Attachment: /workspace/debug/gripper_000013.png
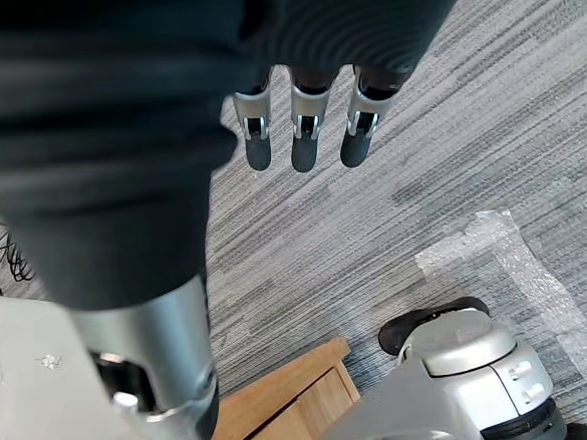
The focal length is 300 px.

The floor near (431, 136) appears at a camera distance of 24.9 in.
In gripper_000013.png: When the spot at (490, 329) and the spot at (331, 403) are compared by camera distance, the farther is the spot at (331, 403).
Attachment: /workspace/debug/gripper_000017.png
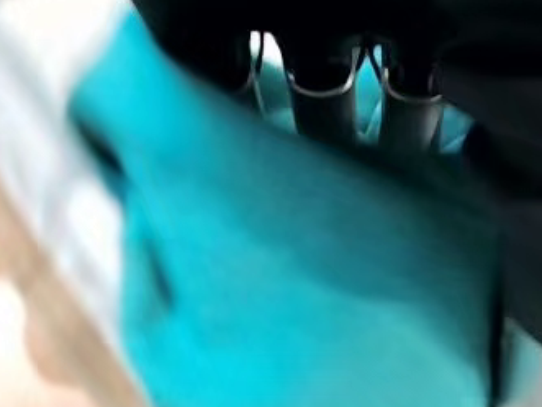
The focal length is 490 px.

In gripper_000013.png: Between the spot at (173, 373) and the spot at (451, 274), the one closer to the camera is the spot at (173, 373).
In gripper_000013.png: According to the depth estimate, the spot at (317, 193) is 27.9 in from the camera.
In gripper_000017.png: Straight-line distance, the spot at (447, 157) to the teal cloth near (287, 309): 1.9 in.
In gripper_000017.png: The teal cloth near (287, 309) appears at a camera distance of 3.6 in.
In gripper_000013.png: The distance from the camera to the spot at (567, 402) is 19.8 in.
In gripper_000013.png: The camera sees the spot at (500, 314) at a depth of 21.8 in.
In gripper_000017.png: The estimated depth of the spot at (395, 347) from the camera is 3.4 in.
